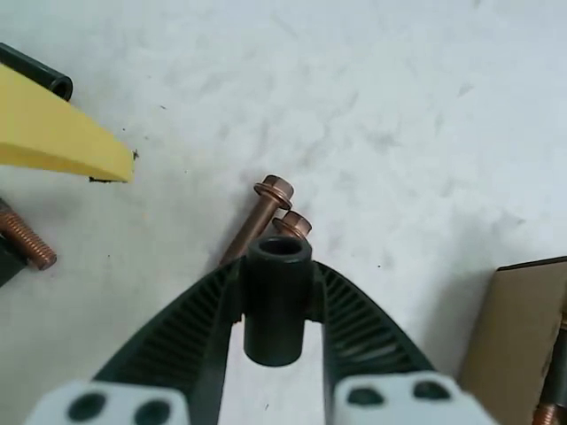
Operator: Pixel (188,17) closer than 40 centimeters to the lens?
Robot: yes
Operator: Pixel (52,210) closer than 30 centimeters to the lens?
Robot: yes
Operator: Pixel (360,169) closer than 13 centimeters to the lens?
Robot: no
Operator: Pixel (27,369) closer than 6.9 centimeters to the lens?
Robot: no
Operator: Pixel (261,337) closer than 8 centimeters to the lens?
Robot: no
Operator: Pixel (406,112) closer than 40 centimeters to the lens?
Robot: yes
